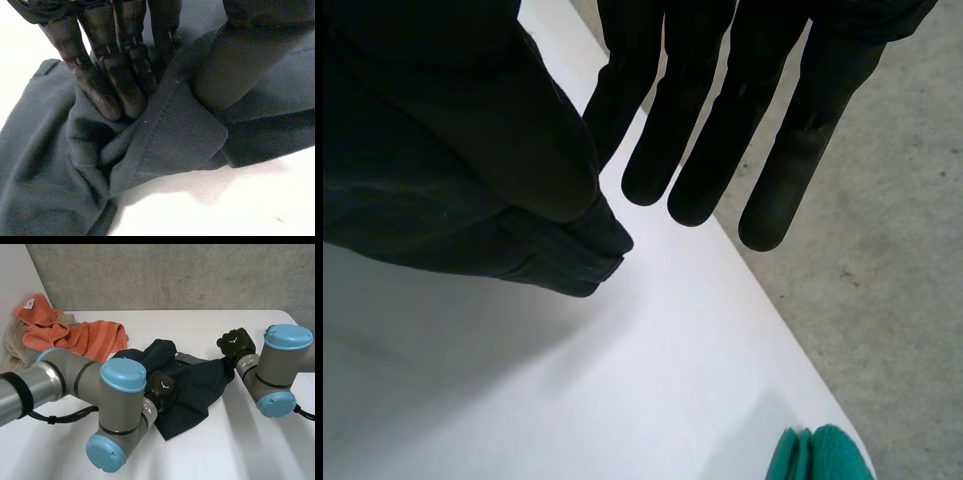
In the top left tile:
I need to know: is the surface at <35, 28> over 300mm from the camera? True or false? true
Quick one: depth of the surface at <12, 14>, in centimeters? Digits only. 54.8
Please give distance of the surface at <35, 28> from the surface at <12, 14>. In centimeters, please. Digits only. 5.7
